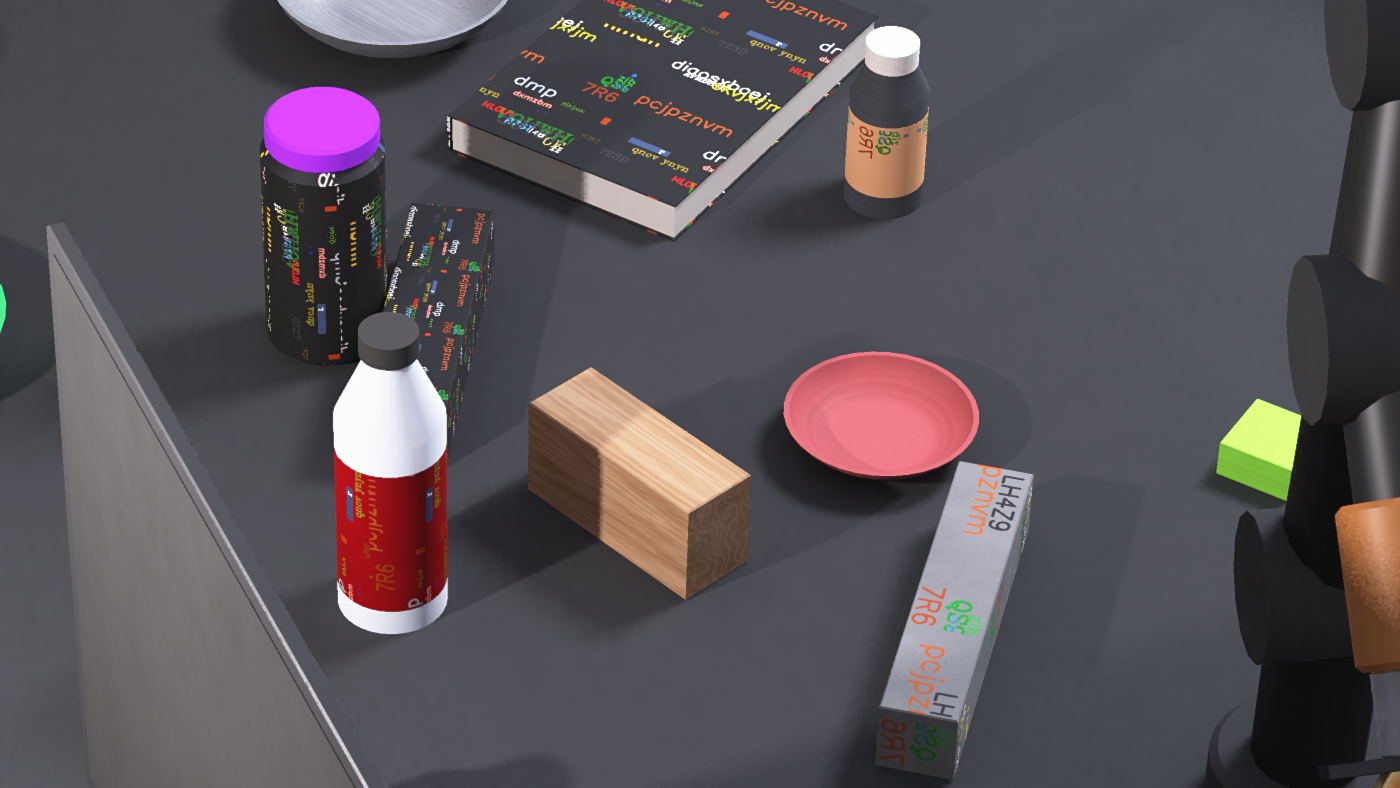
**How far do you reckon the spot at pixel (1307, 754) is from the bowl near (881, 415)? Tell me briefly.**
roughly 0.37 metres

**From the bottle near (887, 127), how far is the block near (1261, 449)? Tell me briefly.**
Straight line: 0.30 metres.

**distance from camera to the bowl near (881, 415)? Tell me briefly.**
That's 2.59 metres.

